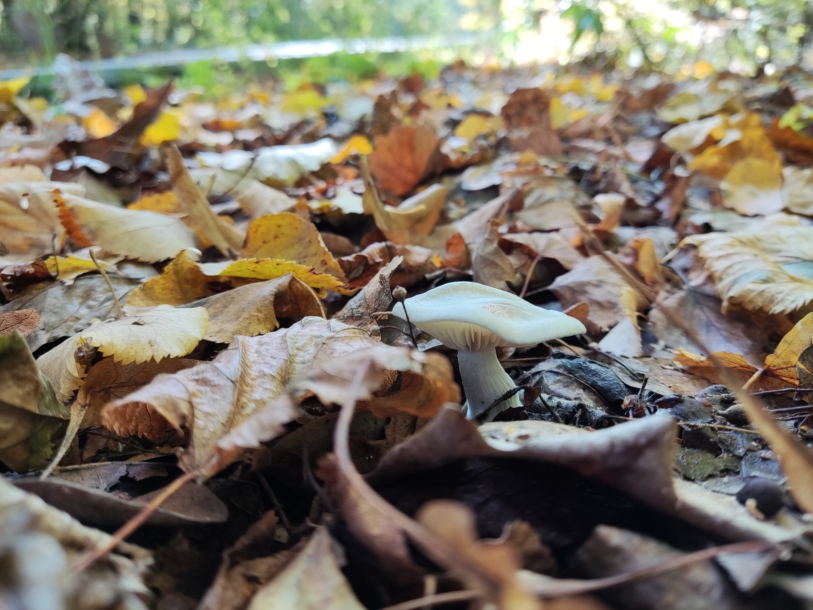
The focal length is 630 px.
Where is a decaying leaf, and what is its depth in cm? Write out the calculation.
Location: (266, 382)
Edges: (103, 414), (447, 363)
Apparent span = sqrt((447 - 103)^2 + (414 - 363)^2) = 348 px
Actual span: about 7.6 cm
Distance from the camera = focal length * actual span / apparent span = 630 * 7.6 / 348 = 13.8 cm
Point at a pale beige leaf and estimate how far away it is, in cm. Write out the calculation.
Location: (131, 229)
Edges: (49, 195), (193, 247)
Apparent span = sqrt((193 - 49)^2 + (247 - 195)^2) = 153 px
Actual span: about 5.3 cm
Distance from the camera = focal length * actual span / apparent span = 630 * 5.3 / 153 = 21.8 cm
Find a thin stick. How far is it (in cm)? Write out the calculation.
Location: (131, 524)
Edges: (73, 572), (195, 470)
Apparent span = sqrt((195 - 73)^2 + (572 - 470)^2) = 159 px
Actual span: about 2.8 cm
Distance from the camera = focal length * actual span / apparent span = 630 * 2.8 / 159 = 11.1 cm
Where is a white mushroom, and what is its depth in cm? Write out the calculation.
Location: (484, 333)
Edges: (393, 307), (583, 332)
Apparent span = sqrt((583 - 393)^2 + (332 - 307)^2) = 192 px
Actual span: about 4.8 cm
Distance from the camera = focal length * actual span / apparent span = 630 * 4.8 / 192 = 15.8 cm
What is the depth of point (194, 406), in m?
0.133
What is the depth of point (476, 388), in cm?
16.7
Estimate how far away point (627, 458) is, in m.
0.115
